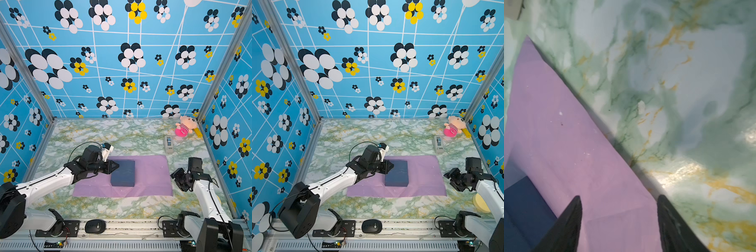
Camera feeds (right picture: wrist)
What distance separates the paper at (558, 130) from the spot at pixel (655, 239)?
16.3 centimetres

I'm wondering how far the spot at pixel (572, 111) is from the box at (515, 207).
19.3 centimetres

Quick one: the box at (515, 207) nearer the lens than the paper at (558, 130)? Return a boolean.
false

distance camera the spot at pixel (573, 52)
12.9 centimetres

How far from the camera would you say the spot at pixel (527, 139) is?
21.2 centimetres

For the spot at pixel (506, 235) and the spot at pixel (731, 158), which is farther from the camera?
the spot at pixel (506, 235)

